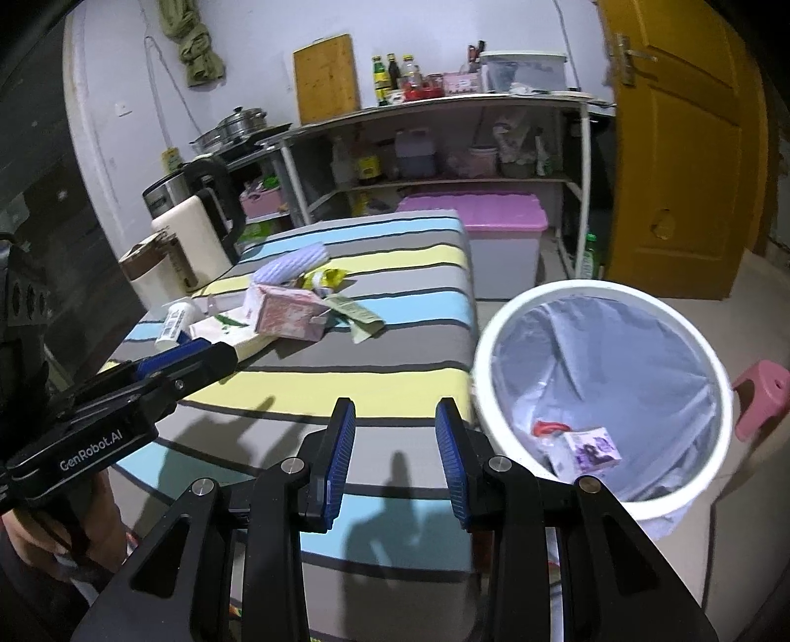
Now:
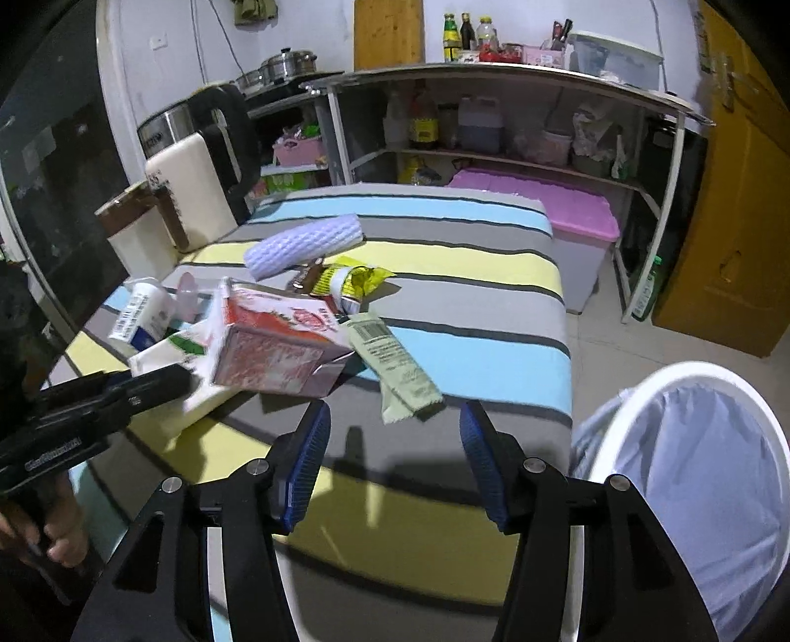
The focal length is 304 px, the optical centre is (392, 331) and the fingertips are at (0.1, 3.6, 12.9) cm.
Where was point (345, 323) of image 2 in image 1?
[324, 299]
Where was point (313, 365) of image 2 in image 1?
[309, 316]
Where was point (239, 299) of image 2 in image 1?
[263, 289]
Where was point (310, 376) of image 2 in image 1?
[308, 324]
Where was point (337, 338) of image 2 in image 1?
[321, 302]
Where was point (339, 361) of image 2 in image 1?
[324, 315]
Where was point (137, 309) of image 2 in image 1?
[178, 319]
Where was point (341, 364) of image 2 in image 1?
[325, 317]
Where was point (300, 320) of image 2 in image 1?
[299, 297]
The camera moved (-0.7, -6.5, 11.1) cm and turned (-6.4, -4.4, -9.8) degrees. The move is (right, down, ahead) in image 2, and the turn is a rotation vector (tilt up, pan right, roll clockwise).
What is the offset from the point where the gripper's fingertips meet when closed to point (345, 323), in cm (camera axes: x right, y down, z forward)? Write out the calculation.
Match in image 1: (324, 299)
Lens distortion: small
With the camera's turn undone = (324, 299) rotated by (6.4, 4.4, 9.8) degrees = (356, 256)
Parallax in y = 256 − 323 = -67 px
Pixels from centre = 256 − 331 = -75 px
Depth = (focal length × move down − pixels from centre × move ahead) / parallax = (304 × (-6.5) − (-75) × 11.1) / (-67) = (-1976 − (-832.5)) / (-67) = -1143.5 / (-67) = 17.1 cm
Right of the camera = (x − centre x) × depth / focal length = (345 − 392) × 17.1 / 304 = -2.6 cm
Down from the camera = (y − centre y) × depth / focal length = (323 − 331) × 17.1 / 304 = -0.5 cm
From the fingertips = (right, down, depth) − fingertips = (-2.6, -0.5, 17.1) − (0.1, 3.6, 12.9) = (-2.7, -4.1, 4.2) cm
If I closed now, would that point be between the fingertips? no
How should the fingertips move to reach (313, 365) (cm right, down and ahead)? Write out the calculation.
Match in image 1: (309, 316)
Lens distortion: small
With the camera's turn undone = (309, 316) rotated by (6.4, 4.4, 9.8) degrees = (339, 270)
Parallax in y = 270 − 365 = -95 px
Pixels from centre = 270 − 331 = -61 px
Depth = (focal length × move down − pixels from centre × move ahead) / parallax = (304 × (-6.5) − (-61) × 11.1) / (-95) = (-1976 − (-677.1)) / (-95) = -1298.9 / (-95) = 13.7 cm
Right of the camera ≈ -3.7 cm
Down from the camera ≈ 1.6 cm
From the fingertips = (right, down, depth) − fingertips = (-3.7, 1.6, 13.7) − (0.1, 3.6, 12.9) = (-3.8, -2.0, 0.8) cm
If I closed now, would that point be between the fingertips? maybe
